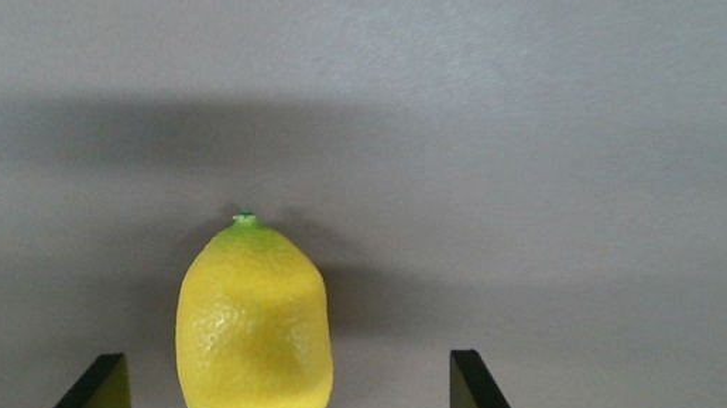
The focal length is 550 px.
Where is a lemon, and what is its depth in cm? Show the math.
Pixel: (254, 335)
Edge pixels: (175, 331), (329, 331)
Apparent span = 329 - 175 = 154 px
Real span: about 5.7 cm
Depth = focal length * real span / apparent span = 550 * 5.7 / 154 = 20.4 cm
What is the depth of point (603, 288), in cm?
24.1
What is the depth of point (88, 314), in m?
0.24
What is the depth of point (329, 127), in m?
0.23
